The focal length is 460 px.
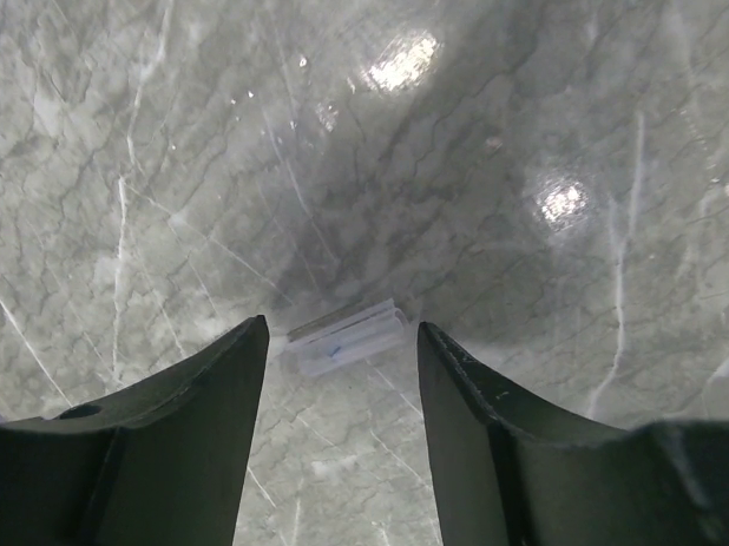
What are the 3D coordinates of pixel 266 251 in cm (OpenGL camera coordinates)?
(-3.2, 0.7, -15.1)

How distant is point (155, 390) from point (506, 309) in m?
0.103

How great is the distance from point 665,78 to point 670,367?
0.282ft

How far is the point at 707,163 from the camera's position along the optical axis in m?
0.115

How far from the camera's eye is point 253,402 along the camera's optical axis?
0.425 ft

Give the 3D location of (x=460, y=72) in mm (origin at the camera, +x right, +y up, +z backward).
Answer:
(24, 50, -116)

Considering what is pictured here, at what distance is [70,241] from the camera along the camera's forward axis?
166mm

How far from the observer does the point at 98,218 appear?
15.9 cm

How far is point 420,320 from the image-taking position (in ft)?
0.499

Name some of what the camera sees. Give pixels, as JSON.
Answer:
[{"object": "small clear cap", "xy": [345, 339]}]

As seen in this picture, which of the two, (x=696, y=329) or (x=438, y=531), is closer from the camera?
(x=696, y=329)

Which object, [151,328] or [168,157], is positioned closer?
[168,157]

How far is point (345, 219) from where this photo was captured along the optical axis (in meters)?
0.141

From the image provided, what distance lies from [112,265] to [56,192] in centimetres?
3.1

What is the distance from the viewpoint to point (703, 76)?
10.7 cm

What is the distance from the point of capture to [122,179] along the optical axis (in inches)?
5.88

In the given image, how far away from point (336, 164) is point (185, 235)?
5.9 cm

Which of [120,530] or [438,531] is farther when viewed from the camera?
[438,531]
